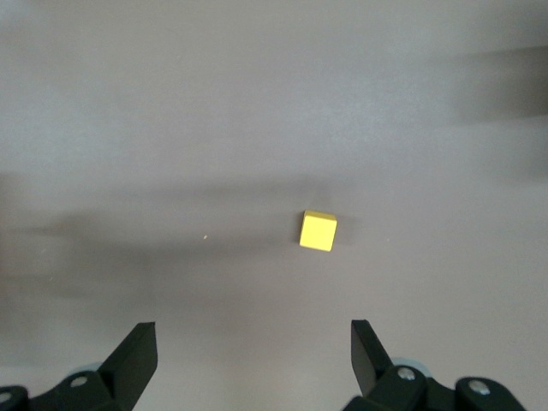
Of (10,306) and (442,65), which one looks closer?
(442,65)

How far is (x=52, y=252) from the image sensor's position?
614 millimetres

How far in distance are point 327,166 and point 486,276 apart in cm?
32.7

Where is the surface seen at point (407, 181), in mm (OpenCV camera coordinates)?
(213, -42, 539)

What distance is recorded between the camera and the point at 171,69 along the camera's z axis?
54.2cm

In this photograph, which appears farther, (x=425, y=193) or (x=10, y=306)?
(x=10, y=306)

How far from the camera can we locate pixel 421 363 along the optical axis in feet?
1.929

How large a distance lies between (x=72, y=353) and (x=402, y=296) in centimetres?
63.8

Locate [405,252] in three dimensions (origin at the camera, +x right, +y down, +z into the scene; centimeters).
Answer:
(21.8, 7.7, 55.8)

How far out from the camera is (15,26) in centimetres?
55.2

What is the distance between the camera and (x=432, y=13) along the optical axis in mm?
495

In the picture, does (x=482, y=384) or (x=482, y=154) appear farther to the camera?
(x=482, y=154)

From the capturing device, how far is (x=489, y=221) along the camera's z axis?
1.762ft

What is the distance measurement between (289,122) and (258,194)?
13.0 cm

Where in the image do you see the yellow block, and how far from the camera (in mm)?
(317, 229), 518 mm

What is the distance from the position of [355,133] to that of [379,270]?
23.5 centimetres

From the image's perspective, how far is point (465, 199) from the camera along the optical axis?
1.755ft

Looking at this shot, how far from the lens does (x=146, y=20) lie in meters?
0.533
